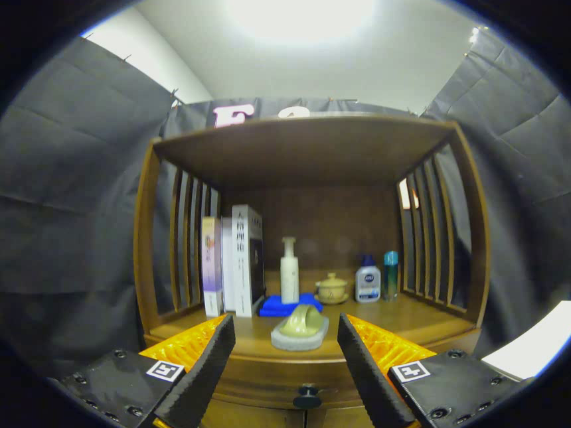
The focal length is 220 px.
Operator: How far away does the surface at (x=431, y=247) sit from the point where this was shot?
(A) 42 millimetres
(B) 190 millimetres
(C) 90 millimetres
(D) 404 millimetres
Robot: (D)
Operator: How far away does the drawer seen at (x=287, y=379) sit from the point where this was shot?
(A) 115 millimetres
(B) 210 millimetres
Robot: (B)
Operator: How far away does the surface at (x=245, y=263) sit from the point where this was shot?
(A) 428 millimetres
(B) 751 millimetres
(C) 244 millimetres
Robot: (A)
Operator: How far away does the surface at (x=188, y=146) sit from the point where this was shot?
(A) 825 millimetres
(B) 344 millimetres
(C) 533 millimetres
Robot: (B)
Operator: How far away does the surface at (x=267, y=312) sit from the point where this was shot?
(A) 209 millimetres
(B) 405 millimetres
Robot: (B)
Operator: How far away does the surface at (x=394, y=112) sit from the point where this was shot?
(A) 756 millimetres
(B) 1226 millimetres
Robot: (B)
